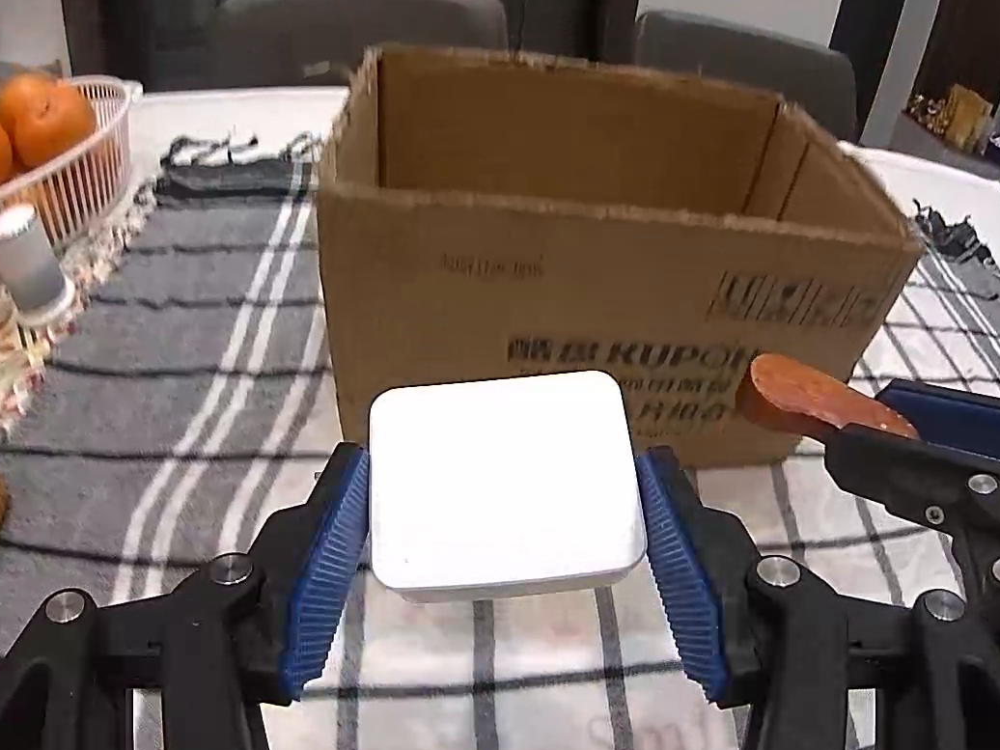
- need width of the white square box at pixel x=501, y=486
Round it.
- 5 centimetres.
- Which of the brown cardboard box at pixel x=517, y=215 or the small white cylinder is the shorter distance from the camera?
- The brown cardboard box.
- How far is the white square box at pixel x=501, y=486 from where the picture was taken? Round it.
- 11 centimetres.
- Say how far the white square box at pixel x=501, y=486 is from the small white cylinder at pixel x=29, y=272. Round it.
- 35 centimetres.
